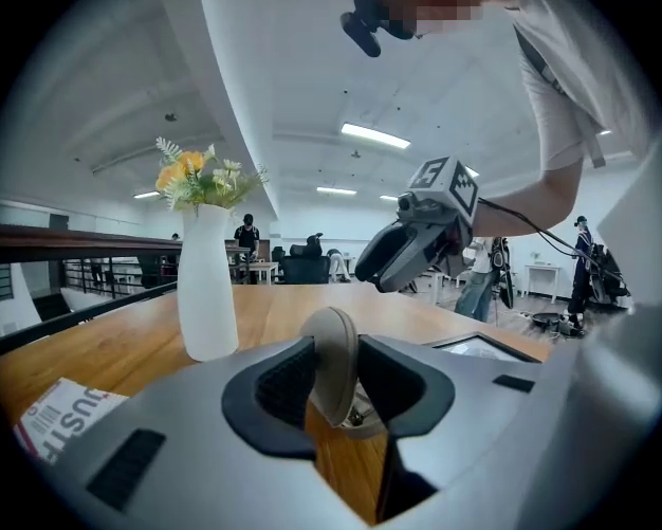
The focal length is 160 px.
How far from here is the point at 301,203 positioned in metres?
5.533

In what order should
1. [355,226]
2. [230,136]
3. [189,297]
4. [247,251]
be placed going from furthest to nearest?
[355,226] → [247,251] → [230,136] → [189,297]

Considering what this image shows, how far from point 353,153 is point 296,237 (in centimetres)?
314.9

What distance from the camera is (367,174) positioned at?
4.316 m

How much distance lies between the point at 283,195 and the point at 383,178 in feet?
11.125

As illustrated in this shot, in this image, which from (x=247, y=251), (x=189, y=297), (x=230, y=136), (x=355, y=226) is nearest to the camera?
(x=189, y=297)

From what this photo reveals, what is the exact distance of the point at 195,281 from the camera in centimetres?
20.1

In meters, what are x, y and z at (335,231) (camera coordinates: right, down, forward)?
(0.167, -1.197, 5.552)

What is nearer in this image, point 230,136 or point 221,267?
point 221,267

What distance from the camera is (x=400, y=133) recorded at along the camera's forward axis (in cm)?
264.1

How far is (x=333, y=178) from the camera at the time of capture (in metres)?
4.649

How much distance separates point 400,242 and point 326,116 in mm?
3520

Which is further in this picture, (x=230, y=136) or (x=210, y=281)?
(x=230, y=136)

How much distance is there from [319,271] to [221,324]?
1.476 m

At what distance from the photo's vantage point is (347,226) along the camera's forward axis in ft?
18.385

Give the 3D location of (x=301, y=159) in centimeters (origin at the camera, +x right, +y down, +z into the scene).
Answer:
(-76.4, -275.2, 366.7)

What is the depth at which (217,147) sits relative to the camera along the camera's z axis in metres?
2.728

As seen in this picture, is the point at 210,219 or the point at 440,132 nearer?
the point at 210,219

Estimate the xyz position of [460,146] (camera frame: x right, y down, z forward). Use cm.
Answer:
(295.6, -270.1, 250.7)

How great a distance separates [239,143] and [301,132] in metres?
2.073

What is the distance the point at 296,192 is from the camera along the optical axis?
207.03 inches

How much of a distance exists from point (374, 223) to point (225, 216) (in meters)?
5.992

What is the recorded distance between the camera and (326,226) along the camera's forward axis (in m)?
5.477
